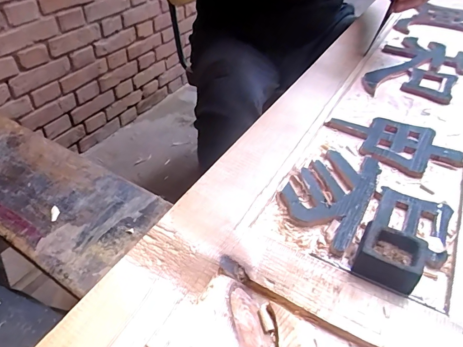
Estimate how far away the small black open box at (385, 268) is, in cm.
30.1
